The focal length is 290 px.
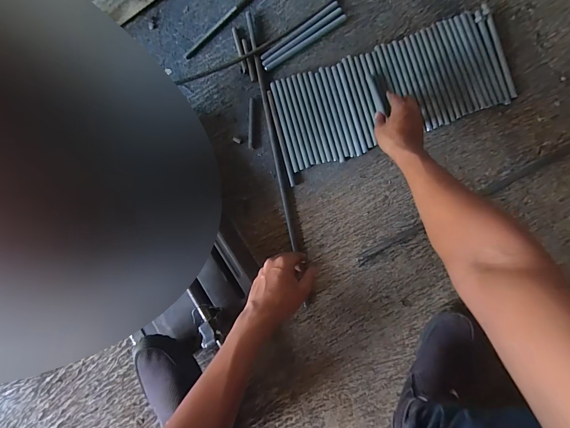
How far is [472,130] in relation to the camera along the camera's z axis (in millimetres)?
581

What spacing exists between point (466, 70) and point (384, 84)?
15.9 cm

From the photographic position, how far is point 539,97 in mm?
570

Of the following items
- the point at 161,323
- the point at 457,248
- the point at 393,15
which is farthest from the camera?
the point at 393,15

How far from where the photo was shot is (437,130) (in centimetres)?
58.4

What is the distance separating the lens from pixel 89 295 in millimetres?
641

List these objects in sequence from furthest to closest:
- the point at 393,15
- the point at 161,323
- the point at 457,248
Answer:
1. the point at 393,15
2. the point at 161,323
3. the point at 457,248

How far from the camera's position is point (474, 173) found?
57.6cm

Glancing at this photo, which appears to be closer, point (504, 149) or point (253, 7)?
point (504, 149)

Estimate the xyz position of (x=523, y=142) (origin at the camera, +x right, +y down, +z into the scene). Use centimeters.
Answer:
(46.4, -13.9, 57.0)

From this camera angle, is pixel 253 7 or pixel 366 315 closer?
pixel 366 315

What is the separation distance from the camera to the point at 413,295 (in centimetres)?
56.7

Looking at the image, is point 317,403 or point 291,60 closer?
point 317,403

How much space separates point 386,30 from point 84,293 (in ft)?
2.80

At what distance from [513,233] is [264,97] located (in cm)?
51.2

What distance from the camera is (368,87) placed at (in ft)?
1.96

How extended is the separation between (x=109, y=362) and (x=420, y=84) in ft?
2.83

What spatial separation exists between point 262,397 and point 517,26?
89.7 centimetres

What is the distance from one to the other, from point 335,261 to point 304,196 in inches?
5.77

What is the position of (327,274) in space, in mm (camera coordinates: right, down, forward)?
(85, 121, 587)

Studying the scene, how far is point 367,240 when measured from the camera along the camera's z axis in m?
0.59

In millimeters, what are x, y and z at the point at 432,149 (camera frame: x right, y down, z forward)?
(296, -129, 587)

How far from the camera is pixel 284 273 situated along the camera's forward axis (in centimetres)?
40.2
